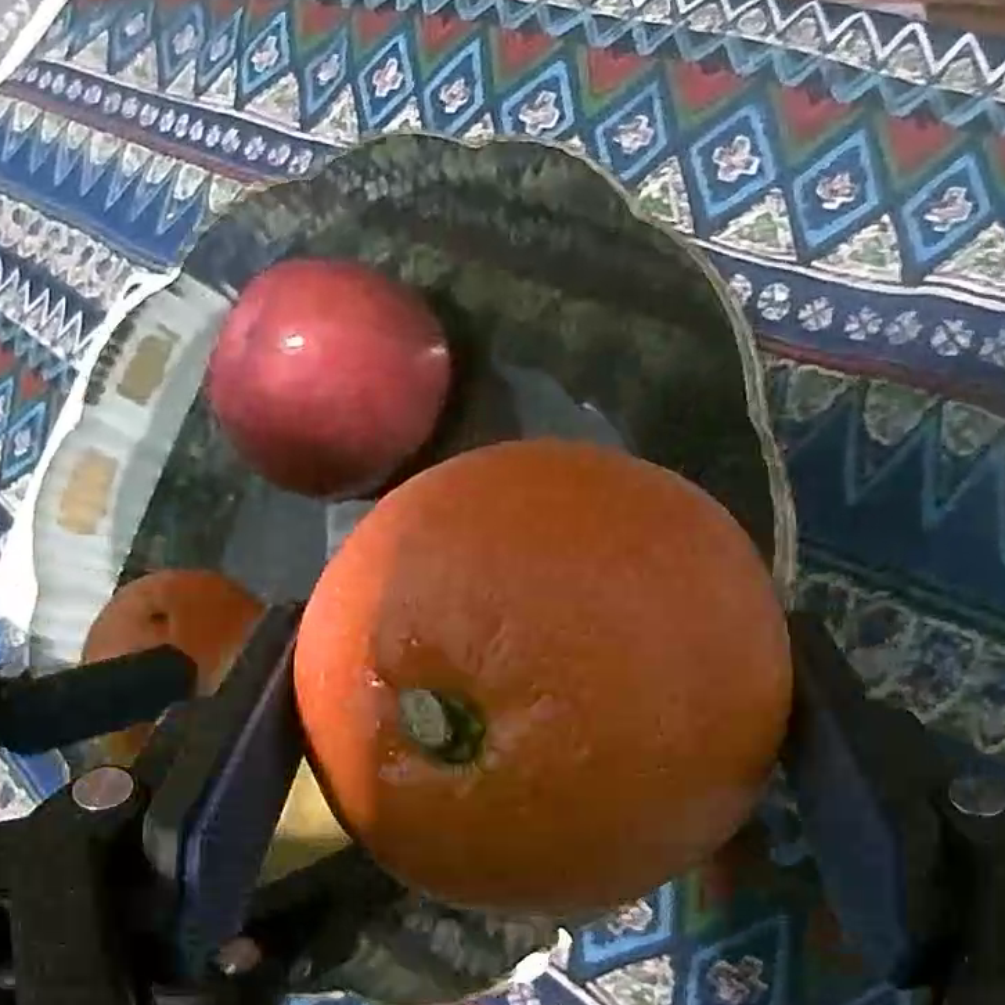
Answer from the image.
- Confirm or deny: the large dark red apple located at 332,367 is wider than 42 millimetres. Return a boolean.
- true
- Is the large dark red apple located at 332,367 nearer to the camera than the large round orange located at 547,641, or the other way round?
- The large round orange.
- How long would a straight line from the large dark red apple located at 332,367 to the large round orange located at 547,641 be?
- Straight line: 160 millimetres.
